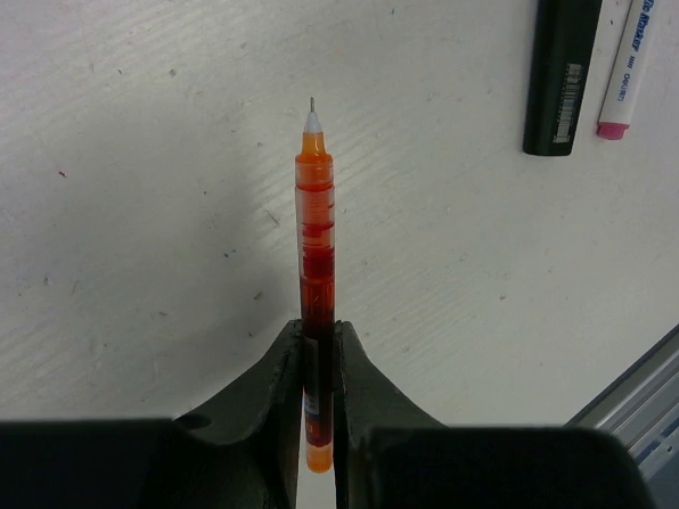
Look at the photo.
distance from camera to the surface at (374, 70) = 16 centimetres
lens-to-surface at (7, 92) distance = 12 centimetres
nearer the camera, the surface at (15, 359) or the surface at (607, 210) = the surface at (15, 359)
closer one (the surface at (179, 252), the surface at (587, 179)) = the surface at (179, 252)
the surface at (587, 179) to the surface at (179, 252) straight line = 20 centimetres
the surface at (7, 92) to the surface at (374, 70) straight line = 11 centimetres
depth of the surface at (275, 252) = 17 centimetres
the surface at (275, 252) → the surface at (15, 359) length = 9 centimetres
